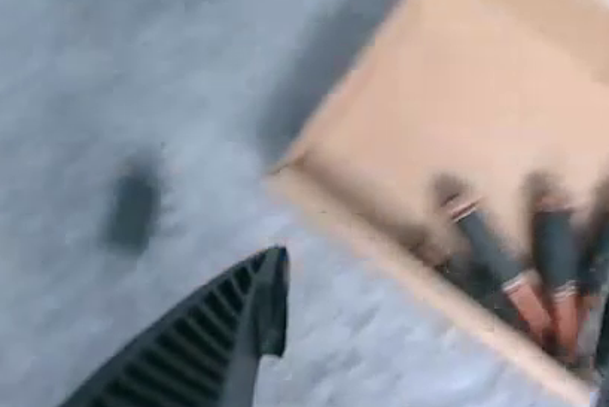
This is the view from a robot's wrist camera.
Check whether the width of the sleeve is under 0.3 inches. Yes or no? No.
wondering how long the sleeve is
Give it in inches. Reply in plain English. Measured end to end, the sleeve is approximately 1.7 inches.
Depth estimate for the box, please. Give it in inches. Reply in plain English. The box lies at roughly 12.8 inches from the camera.
